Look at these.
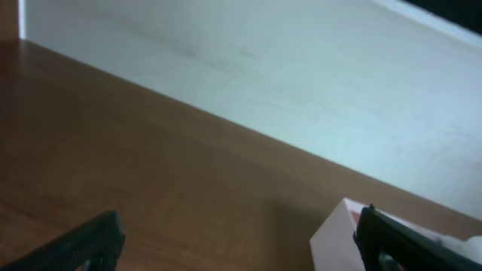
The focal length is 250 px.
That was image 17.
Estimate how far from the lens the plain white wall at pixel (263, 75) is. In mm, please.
575mm.
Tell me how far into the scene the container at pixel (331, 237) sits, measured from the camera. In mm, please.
322mm.
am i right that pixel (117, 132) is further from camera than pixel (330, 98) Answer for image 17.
No.
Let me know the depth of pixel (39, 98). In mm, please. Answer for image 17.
414mm.
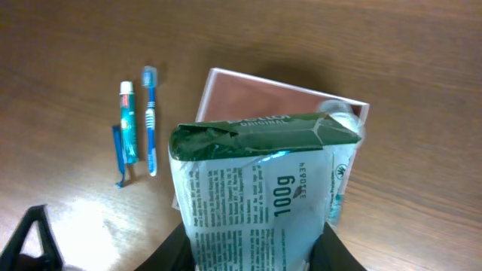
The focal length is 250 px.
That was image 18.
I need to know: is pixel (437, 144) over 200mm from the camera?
Yes.
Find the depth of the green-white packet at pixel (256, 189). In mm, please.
64mm.
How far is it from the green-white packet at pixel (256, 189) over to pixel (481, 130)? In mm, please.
413mm.
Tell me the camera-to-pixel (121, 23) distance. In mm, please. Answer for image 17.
558mm.
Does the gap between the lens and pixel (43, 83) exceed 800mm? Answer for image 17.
No.
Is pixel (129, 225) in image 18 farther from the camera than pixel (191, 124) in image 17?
No.
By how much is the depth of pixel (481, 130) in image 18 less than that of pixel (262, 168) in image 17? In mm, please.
167mm.
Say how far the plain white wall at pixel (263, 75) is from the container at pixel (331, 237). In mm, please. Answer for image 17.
381mm.
